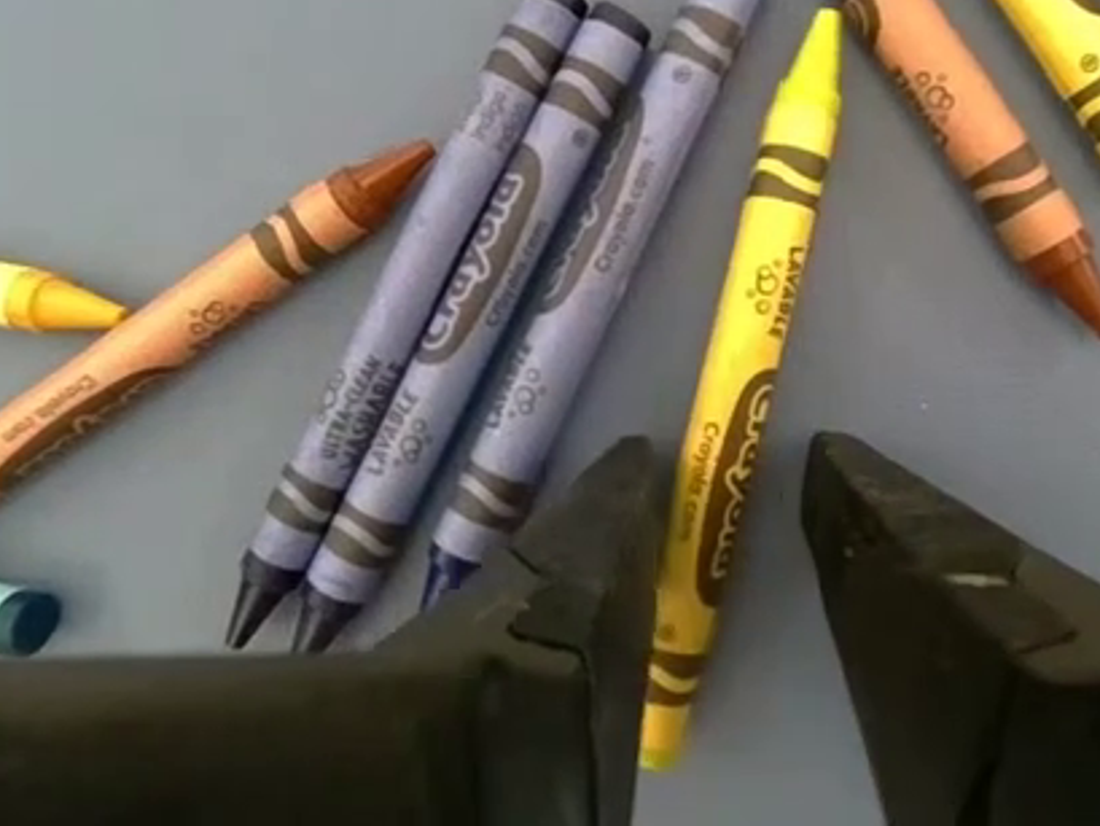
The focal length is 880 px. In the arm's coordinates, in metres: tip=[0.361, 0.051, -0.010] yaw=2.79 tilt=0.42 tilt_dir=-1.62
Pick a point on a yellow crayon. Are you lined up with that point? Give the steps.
Yellow crayon: at (740, 369)
Spot straight below the gripper: (735, 494)
Gap right in the picture ≈ 0.002 m
Gap up in the picture ≈ 0.016 m
Picture right, in the arm's axes = (cos(yaw), sin(yaw)) = (cos(2.79), sin(2.79)) = (-0.939, 0.344)
Picture up, in the arm's axes = (-sin(yaw), cos(yaw)) = (-0.344, -0.939)
Move = gap right · picture right + gap up · picture up = 0.002 · (-0.939, 0.344) + 0.016 · (-0.344, -0.939) = (-0.007, -0.014) m
New position = tip + move = (0.361, 0.051) + (-0.007, -0.014) = (0.354, 0.037) m
Distance to move = √((-0.007)² + (-0.014)²) = 0.016 m
Lined up (within 0.02 m)? 0.016 < 0.02, so yes
